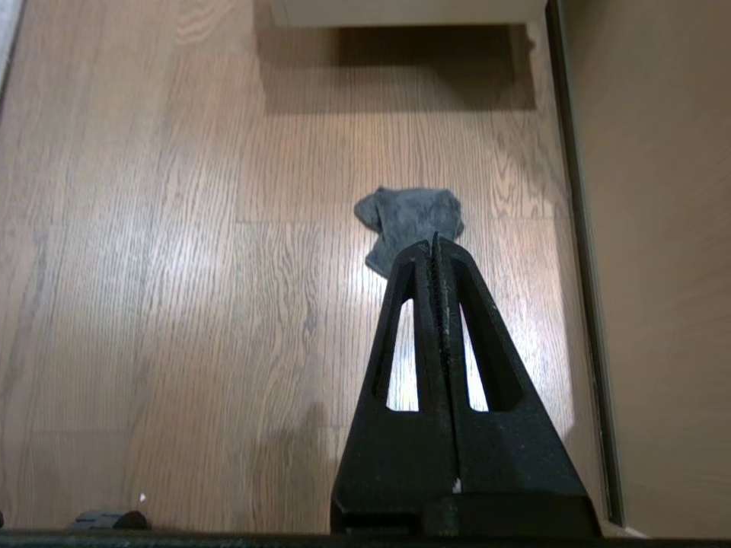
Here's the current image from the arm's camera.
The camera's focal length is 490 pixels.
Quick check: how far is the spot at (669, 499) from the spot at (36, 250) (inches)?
Roughly 34.2 in in a straight line.

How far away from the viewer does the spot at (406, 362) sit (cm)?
Its depth is about 63.7 cm.

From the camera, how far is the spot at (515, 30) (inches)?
Roughly 31.7 in from the viewpoint.

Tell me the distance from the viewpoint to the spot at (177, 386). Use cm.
Close to 66.6 cm.

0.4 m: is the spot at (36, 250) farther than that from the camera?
yes

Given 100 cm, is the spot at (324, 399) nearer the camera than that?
yes

